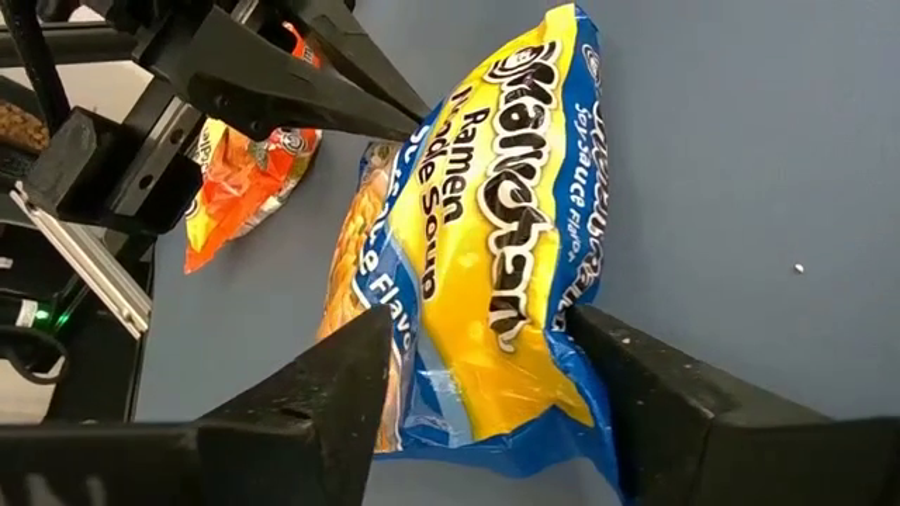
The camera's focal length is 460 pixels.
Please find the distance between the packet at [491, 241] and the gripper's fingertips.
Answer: 22mm
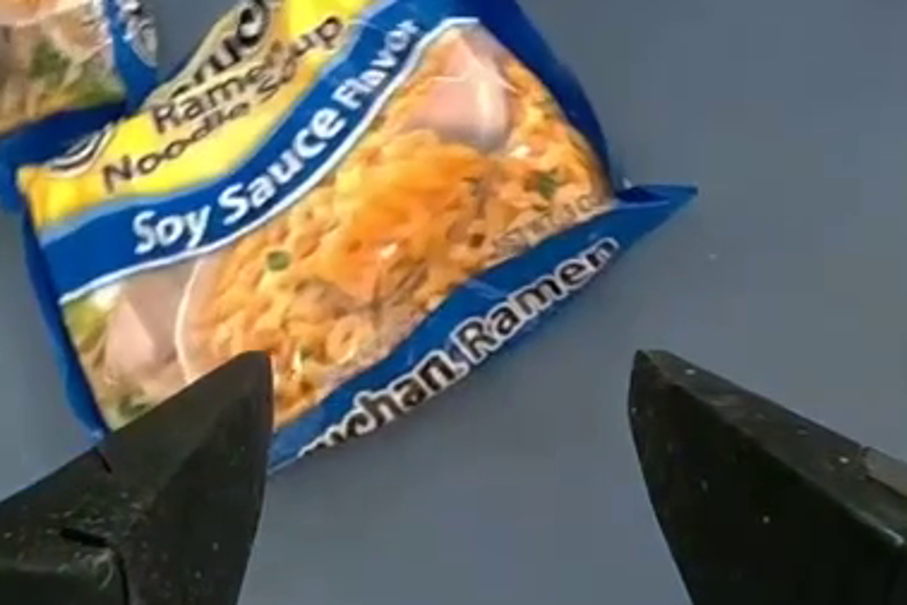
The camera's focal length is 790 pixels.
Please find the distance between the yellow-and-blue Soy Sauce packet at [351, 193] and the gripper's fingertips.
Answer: 65mm
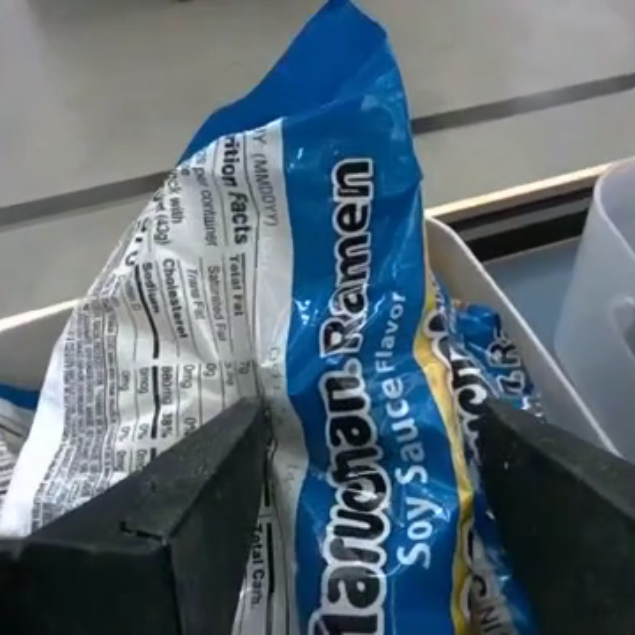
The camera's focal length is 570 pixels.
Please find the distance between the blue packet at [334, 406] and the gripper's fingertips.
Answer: 12mm
